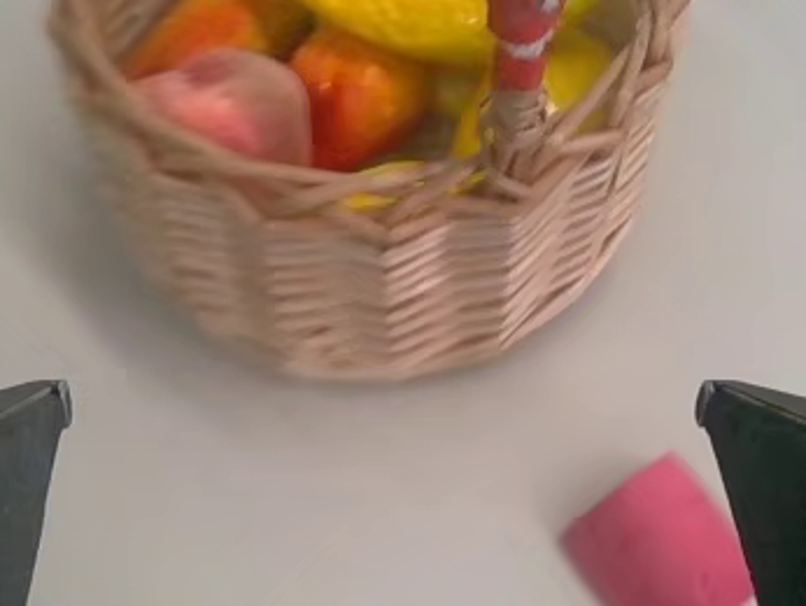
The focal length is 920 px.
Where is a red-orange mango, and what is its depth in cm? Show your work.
Location: (352, 87)
Edge pixels: (311, 106), (427, 78)
Apparent span = √((427 − 311)² + (106 − 78)²) = 119 px
Actual span ≈ 4.2 cm
Distance from the camera = focal length × actual span / apparent span = 920 × 4.2 / 119 = 32.5 cm
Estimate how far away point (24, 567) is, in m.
0.089
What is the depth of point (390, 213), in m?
0.227
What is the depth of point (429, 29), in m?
0.307
